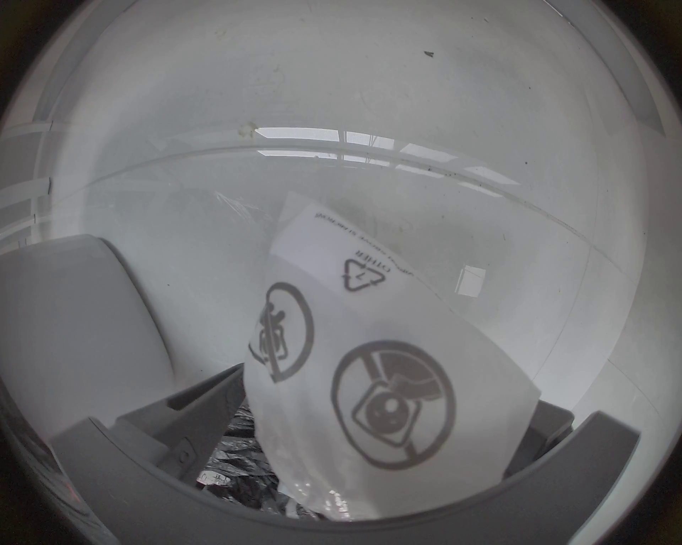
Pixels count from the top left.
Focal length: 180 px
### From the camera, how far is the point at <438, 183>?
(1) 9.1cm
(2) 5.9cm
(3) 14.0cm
(1)

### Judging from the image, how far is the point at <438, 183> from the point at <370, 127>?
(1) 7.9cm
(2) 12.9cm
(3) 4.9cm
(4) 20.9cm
(3)

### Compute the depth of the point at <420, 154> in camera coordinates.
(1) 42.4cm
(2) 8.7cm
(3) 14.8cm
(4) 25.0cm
(2)

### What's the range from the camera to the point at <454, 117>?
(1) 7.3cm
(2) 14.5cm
(1)

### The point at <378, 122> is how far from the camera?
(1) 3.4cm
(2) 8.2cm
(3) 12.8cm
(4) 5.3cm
(2)

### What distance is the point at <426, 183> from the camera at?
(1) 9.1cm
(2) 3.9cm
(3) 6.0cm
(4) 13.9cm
(1)

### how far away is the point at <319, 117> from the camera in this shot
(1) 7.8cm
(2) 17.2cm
(1)

